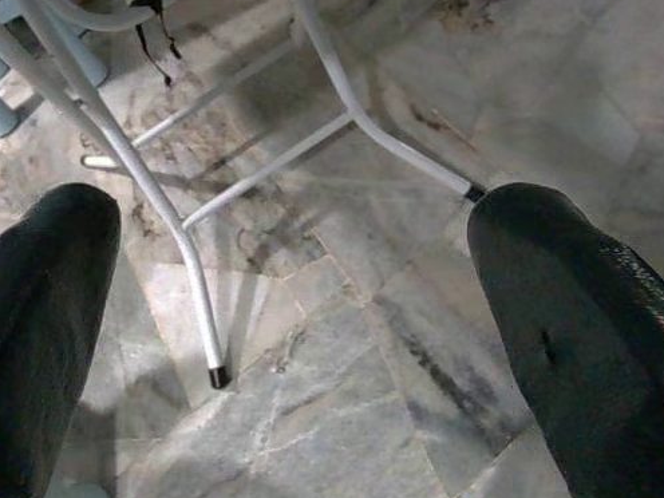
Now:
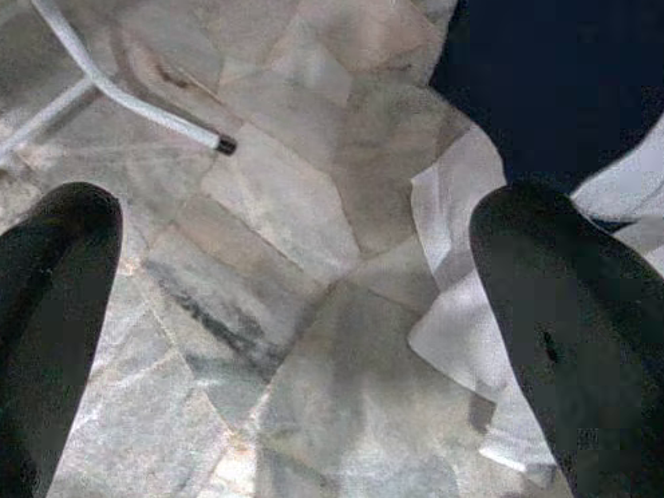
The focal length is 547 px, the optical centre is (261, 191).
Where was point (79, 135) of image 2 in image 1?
[327, 165]
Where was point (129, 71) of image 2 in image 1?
[382, 108]
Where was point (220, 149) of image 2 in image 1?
[469, 196]
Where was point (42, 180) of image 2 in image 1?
[289, 202]
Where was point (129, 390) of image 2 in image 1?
[345, 420]
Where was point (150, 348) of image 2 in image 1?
[372, 385]
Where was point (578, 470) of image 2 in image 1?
on the gripper
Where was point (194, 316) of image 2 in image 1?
[422, 363]
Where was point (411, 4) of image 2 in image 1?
out of view
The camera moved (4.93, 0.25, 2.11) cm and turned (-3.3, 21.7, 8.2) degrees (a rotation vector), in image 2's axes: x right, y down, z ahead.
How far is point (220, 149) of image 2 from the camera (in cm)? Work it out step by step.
Same point in image 1: (469, 196)
Lens distortion: small
Without the rotation = (469, 196) rotated by (3.3, -21.7, -8.2) degrees = (250, 151)
Parallax in x = 250 - 220 = 30 px
Pixels from centre = 250 - 261 = -11 px
Depth = (focal length * move right - pixels from centre * move ahead) / parallax = (547 * 4.93 - (-11) * 2.11) / 30 = (2696.71 - (-23.21)) / 30 = 2719.92 / 30 = 90.7 cm
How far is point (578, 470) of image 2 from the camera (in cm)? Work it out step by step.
Same point in image 1: it moves with the camera, so can't triangulate
Depth by eye ≈ 7.0 cm
